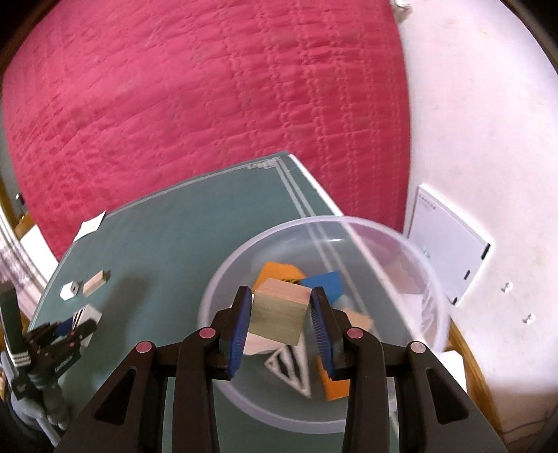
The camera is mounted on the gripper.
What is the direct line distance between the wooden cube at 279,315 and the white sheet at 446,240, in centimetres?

81.3 cm

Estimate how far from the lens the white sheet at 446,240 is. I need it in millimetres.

631 mm

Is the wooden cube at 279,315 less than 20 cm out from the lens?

yes

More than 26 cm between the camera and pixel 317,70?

yes

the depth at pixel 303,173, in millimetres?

454 mm

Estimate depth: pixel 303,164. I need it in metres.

0.658 m

